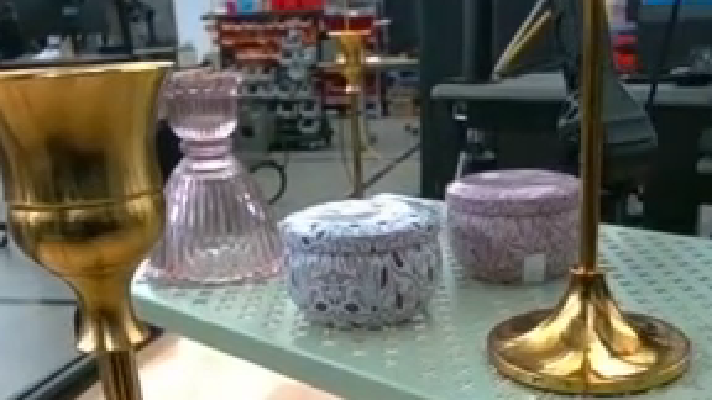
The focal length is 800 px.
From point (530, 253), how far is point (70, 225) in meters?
0.235

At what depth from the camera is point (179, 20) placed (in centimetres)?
455.8

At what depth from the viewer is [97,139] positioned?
13.2 centimetres

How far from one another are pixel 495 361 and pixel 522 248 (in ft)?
0.287

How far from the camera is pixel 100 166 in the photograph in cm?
13.2

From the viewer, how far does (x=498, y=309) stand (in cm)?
31.1

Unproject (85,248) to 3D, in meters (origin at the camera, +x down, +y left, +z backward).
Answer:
(0.008, 0.044, -0.135)

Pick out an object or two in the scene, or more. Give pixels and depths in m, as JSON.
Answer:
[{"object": "gold candlestick", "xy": [87, 193], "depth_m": 0.133}]

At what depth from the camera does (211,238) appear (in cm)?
37.5

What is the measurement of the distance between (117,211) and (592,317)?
0.540 ft

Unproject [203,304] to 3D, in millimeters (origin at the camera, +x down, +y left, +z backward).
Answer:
(46, 65, -350)

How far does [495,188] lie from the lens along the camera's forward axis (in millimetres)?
362

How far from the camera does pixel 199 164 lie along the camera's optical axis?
390 mm

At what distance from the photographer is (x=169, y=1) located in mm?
4558

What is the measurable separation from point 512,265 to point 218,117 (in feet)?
0.509
